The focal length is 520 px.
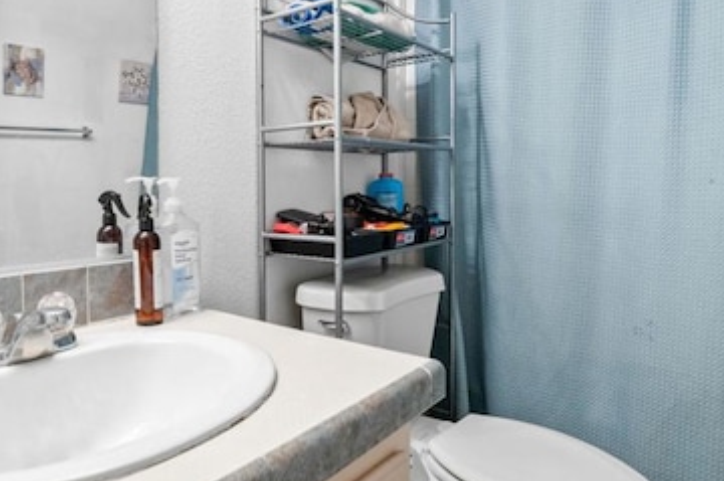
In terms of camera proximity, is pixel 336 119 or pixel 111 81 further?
pixel 336 119

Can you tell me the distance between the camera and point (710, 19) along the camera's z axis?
4.06 ft

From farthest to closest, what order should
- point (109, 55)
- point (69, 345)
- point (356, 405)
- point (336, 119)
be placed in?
point (336, 119), point (109, 55), point (69, 345), point (356, 405)

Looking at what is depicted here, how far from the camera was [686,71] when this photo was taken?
50.1 inches

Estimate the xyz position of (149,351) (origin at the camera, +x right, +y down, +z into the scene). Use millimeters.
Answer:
(-293, 149, 694)

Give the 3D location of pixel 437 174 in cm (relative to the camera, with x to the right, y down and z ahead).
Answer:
(21, -20, 156)

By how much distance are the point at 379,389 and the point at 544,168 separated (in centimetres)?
103

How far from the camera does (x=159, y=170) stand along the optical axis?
2.83ft

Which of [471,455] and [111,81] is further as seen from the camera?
[471,455]

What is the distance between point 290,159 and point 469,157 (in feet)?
1.96

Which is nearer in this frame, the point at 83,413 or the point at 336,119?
the point at 83,413

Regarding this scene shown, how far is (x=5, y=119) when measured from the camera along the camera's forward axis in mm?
655

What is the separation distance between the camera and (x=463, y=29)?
1.52 metres

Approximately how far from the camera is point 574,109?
139 cm

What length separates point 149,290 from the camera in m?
0.76

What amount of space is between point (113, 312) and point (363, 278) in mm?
599

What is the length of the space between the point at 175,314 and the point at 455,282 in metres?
0.92

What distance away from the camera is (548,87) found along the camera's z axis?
1.41 metres

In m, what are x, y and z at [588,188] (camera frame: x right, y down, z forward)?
(0.56, -0.14, 1.39)

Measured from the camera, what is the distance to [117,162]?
2.63 ft

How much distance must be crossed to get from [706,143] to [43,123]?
1347 millimetres

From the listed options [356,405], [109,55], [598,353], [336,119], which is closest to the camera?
[356,405]

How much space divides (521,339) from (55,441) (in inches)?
46.8
